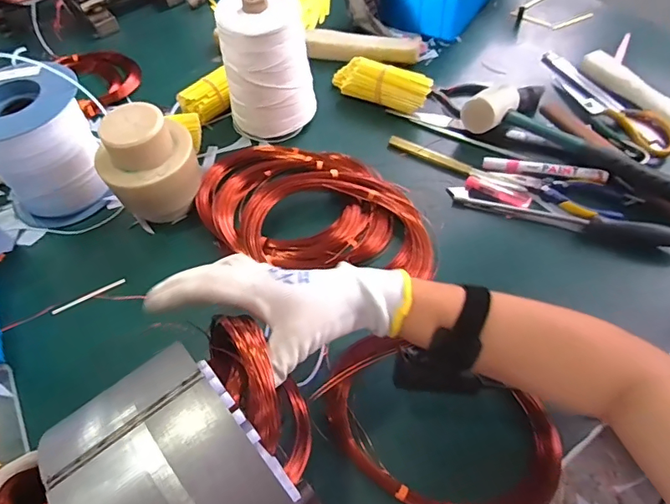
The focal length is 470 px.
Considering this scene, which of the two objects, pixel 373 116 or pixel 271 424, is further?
pixel 373 116

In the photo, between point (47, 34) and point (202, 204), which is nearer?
point (202, 204)

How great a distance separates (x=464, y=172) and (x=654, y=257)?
234 mm

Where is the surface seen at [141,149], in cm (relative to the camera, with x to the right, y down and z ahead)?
(-22.0, -11.5, 53.4)

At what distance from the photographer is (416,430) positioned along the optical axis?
1.482 feet

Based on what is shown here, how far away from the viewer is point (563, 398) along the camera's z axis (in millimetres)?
353

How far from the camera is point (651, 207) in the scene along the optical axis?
0.572 m

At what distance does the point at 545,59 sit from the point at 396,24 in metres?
0.239

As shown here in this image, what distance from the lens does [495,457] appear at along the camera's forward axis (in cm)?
43.6

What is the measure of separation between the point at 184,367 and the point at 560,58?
0.727m

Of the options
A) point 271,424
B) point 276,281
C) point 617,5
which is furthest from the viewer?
point 617,5

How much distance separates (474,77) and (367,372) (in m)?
0.514

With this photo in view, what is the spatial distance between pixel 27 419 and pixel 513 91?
2.279ft

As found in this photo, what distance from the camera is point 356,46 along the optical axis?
2.452ft

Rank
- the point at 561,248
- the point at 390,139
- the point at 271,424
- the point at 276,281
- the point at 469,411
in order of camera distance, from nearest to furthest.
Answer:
the point at 271,424
the point at 276,281
the point at 469,411
the point at 561,248
the point at 390,139

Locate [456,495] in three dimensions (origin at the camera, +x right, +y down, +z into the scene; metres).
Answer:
(0.110, 0.223, 0.428)

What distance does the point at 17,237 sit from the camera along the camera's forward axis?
59.8 centimetres

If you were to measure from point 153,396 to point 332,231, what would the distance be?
1.172ft

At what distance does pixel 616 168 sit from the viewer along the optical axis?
0.583 meters

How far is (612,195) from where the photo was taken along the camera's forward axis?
0.594m

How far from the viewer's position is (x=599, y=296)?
1.930 feet

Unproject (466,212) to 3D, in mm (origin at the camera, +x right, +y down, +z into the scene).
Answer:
(161, -48, 597)

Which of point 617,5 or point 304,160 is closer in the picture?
point 304,160
